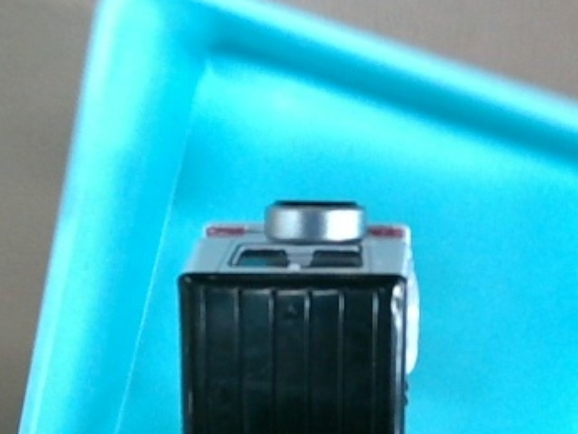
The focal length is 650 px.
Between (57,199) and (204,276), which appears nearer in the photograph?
(204,276)

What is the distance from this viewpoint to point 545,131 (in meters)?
0.249

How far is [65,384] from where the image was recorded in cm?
21.2

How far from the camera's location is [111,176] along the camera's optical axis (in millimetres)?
196

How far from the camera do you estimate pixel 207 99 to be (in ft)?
0.889

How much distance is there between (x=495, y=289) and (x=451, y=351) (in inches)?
1.38

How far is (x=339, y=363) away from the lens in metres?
0.122

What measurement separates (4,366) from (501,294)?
22.7 cm

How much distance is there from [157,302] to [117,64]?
0.137 meters

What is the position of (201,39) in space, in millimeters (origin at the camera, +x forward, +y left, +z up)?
(246, 32, 65)

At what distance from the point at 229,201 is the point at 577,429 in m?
0.197

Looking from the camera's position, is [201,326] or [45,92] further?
[45,92]

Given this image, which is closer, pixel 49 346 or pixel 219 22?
pixel 49 346

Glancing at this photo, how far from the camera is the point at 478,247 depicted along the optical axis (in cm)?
27.8

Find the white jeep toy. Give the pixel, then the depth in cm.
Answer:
[296, 428], 12.4 cm

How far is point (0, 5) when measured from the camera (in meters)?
0.267

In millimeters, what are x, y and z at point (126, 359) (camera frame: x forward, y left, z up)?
(282, 70, -62)

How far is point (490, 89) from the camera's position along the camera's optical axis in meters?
0.178
